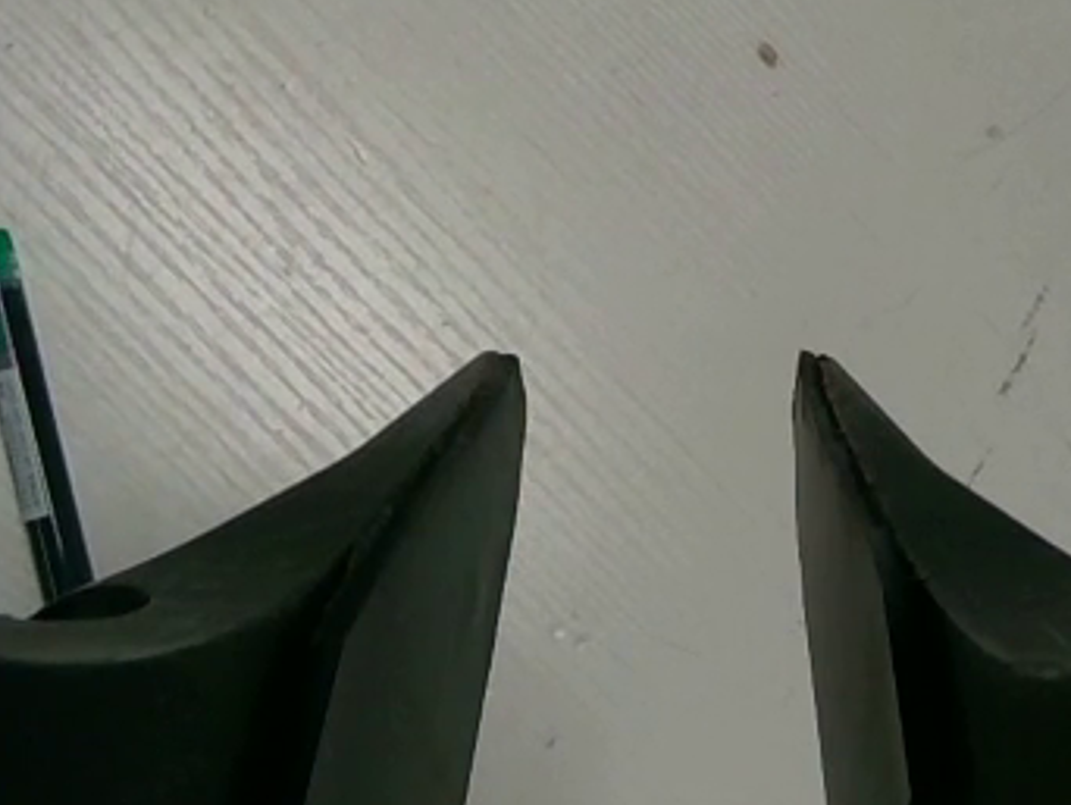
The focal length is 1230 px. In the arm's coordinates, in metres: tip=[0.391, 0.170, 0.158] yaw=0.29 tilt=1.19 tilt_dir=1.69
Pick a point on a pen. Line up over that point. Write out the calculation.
Pen: pixel (23, 402)
Where the gripper would land: (431, 474)
Gap right in the picture ~ -0.084 m
Gap up in the picture ~ 0.010 m
Picture right, in the arm's axes = (cos(yaw), sin(yaw)) = (cos(0.29), sin(0.29)) = (0.958, 0.286)
Picture up, in the arm's axes = (-sin(yaw), cos(yaw)) = (-0.286, 0.958)
Move = gap right * picture right + gap up * picture up = -0.084 * (0.958, 0.286) + 0.010 * (-0.286, 0.958) = (-0.083, -0.014) m
Target = tip + move = (0.391, 0.170) + (-0.083, -0.014) = (0.308, 0.156) m
Length of the move = sqrt((-0.083)**2 + (-0.014)**2) = 0.084 m
Lined up before moving (within 0.02 m)? 0.084 >= 0.02, so no
